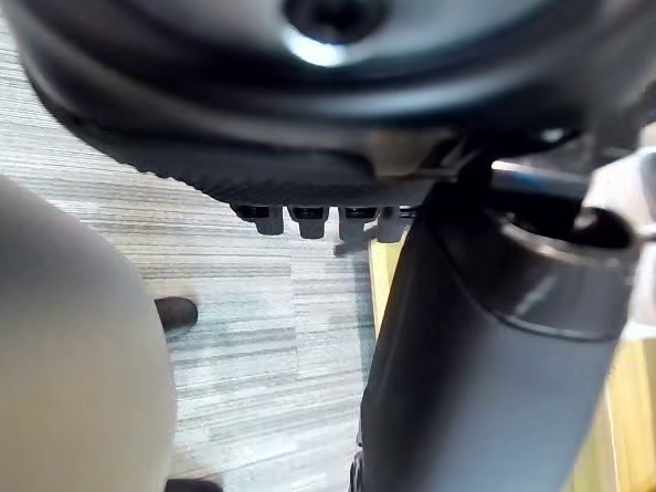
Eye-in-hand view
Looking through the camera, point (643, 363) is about 31.0 centimetres away.
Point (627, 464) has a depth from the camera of 27.9 centimetres.
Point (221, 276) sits 60.6 centimetres from the camera.
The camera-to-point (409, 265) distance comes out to 6.0 centimetres.
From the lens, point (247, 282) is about 62.4 centimetres away.
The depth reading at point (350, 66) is 4.4 centimetres.
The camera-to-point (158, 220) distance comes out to 57.8 centimetres.
